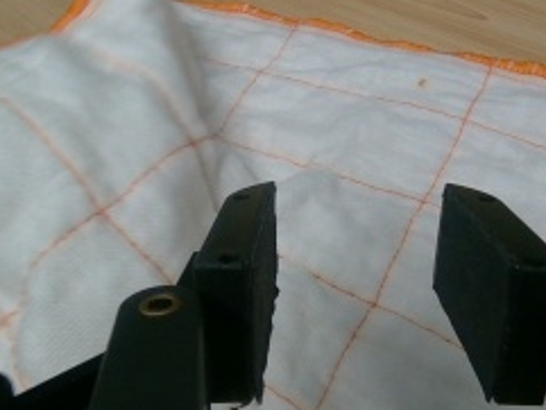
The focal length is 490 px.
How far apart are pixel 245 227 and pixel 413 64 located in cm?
16.9

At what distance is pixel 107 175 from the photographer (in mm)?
189

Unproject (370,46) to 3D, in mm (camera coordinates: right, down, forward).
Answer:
(48, -77, 236)

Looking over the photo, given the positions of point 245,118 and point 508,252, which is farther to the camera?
point 245,118

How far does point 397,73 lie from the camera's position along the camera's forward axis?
222 mm

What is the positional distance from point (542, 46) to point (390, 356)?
0.535 ft

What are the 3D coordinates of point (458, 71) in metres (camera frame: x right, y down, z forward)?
(0.084, -0.060, 0.216)

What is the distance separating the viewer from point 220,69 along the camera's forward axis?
24.4 cm

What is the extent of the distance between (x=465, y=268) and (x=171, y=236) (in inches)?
4.57

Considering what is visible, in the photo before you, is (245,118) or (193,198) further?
(245,118)

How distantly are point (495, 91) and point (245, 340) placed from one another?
0.583ft

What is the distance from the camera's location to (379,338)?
15.3 centimetres

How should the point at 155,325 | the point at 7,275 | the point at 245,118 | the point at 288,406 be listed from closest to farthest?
the point at 155,325 < the point at 288,406 < the point at 7,275 < the point at 245,118

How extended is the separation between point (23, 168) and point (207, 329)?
0.483 ft

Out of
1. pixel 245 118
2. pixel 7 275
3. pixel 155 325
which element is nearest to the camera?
pixel 155 325

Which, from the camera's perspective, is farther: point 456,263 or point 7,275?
point 7,275

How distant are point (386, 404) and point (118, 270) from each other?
0.096m

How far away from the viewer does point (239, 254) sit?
0.077m

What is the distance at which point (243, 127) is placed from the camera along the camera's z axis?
0.218 m

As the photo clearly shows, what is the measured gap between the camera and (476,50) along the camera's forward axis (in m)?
0.222

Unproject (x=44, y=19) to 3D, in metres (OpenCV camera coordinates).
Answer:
(-0.134, -0.110, 0.299)

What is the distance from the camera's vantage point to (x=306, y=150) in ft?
0.669

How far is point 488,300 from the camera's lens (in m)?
0.074
